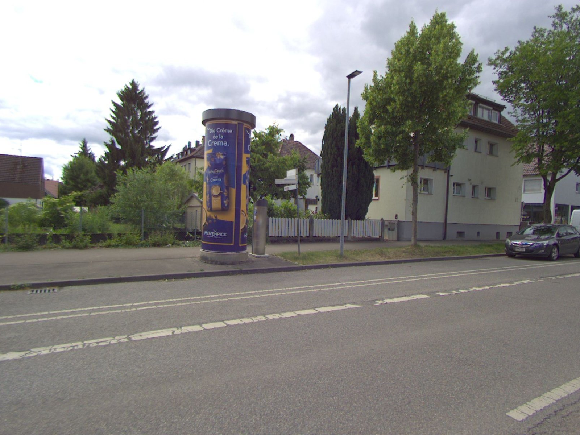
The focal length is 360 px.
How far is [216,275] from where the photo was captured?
8310 mm

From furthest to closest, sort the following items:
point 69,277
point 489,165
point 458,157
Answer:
1. point 489,165
2. point 458,157
3. point 69,277

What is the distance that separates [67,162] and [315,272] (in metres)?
84.0

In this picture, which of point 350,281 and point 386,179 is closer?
point 350,281

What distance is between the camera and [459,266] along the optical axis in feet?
37.2

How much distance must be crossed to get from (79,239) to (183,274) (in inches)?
201

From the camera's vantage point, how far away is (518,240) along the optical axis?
1564 cm

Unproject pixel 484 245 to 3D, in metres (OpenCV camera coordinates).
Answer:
(9.29, 1.32, 17.54)

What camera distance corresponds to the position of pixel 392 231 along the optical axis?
67.1 ft

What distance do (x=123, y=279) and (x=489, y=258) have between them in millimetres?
12898

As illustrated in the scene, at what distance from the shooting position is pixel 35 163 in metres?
46.1

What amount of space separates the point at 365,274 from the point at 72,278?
22.5 feet

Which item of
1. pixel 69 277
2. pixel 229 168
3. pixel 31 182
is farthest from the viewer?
pixel 31 182

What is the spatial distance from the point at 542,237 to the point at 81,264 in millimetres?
17001

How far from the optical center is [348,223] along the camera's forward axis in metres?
18.2

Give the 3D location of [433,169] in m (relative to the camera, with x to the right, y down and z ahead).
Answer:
(8.37, -2.70, 21.32)

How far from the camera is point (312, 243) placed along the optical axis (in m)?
14.8

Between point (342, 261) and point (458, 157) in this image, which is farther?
point (458, 157)

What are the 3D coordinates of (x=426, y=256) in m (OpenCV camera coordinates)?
(5.24, 1.43, 13.94)

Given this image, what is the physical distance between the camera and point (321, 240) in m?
15.8

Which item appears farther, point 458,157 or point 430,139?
point 458,157

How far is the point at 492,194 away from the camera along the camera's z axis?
25.1 m

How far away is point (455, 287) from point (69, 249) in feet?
33.9
